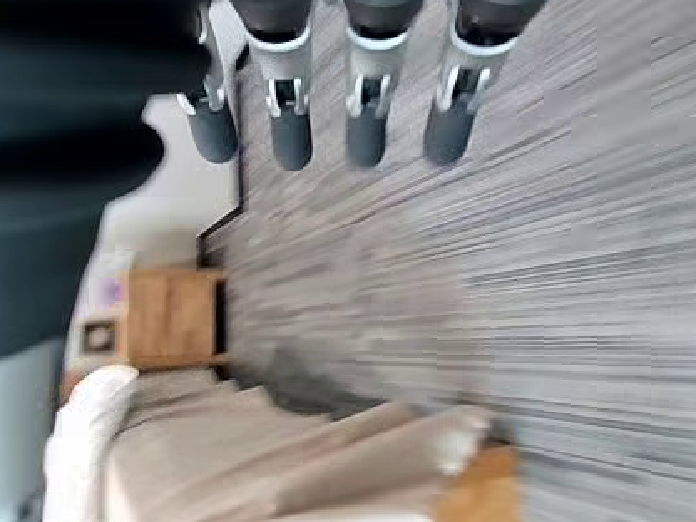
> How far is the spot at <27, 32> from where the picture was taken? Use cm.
5.2 cm.
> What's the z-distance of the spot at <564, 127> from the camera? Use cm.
71.9 cm.
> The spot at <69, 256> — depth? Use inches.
3.6 in.
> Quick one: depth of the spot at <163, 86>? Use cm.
7.1 cm.
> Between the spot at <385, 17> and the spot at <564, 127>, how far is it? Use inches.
26.1 in.
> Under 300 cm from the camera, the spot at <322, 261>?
Yes.
